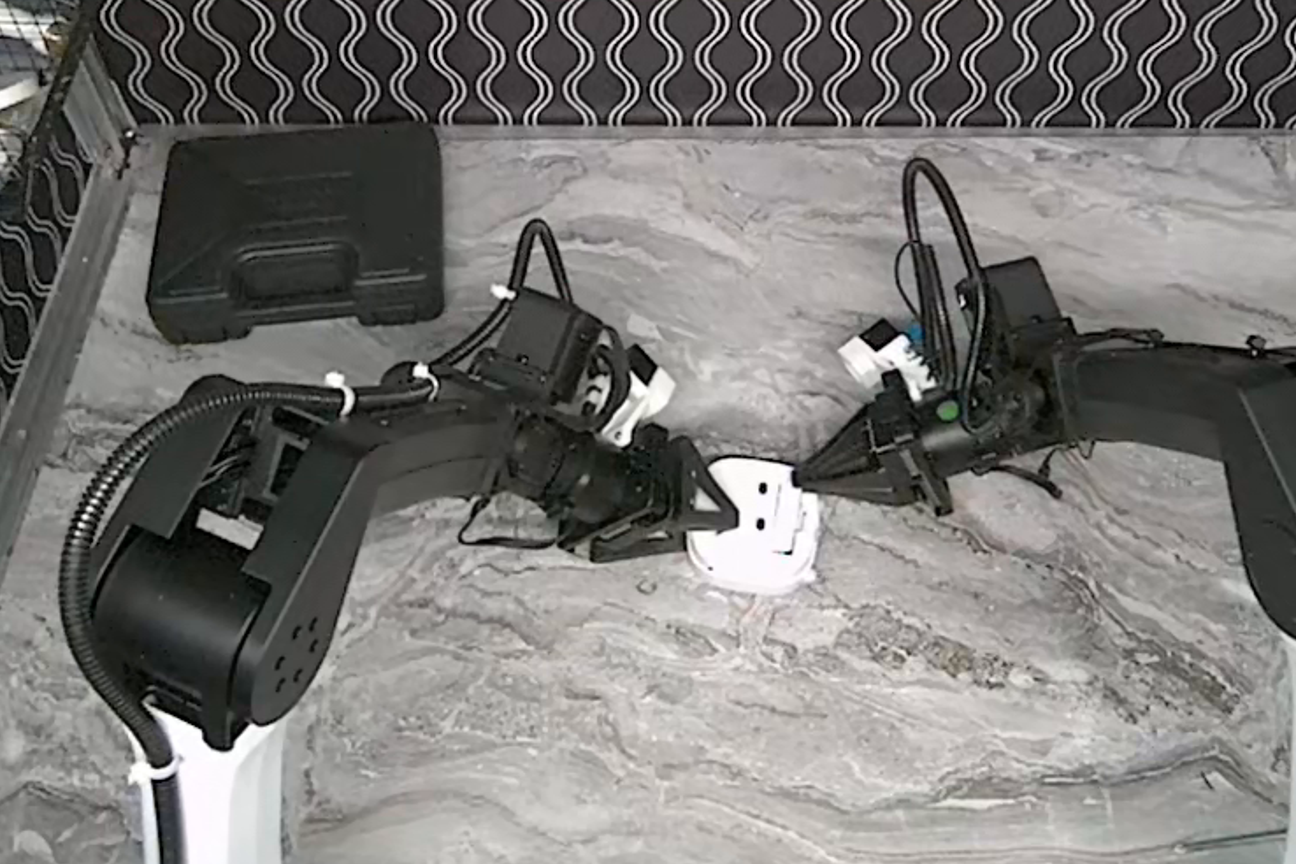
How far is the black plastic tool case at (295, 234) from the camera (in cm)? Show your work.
True size ≈ 23.8 cm
Edge pixels: (149, 239), (441, 229)
Size in the image = √((441 - 149)² + (239 - 229)²) = 292 px
Focal length ≈ 1310 px
Depth = focal length × true size / size in the image = 1310 × 23.8 / 292 = 106.8 cm
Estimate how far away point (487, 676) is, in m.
0.904
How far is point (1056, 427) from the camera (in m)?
0.802
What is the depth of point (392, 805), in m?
0.853
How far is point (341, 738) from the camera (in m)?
0.881
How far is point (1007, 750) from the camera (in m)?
0.874
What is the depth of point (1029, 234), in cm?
116.7
